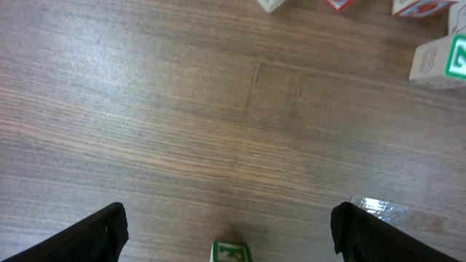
<question>Which way is the green-faced cube @ (440, 62) from the fingertips, left or right, and how far (mm)? Roughly is fine.</question>
<answer>right by 149</answer>
<question>Advance the TCP 250 mm along its approach direction: would it remain short of the green-faced cube @ (440, 62)? (yes/no)</question>
<answer>No.</answer>
<question>How much should the hand move up or down, in its own frame, to line up with the green-faced cube @ (440, 62) (mm)? Roughly is fine.</question>
<answer>up by 43</answer>
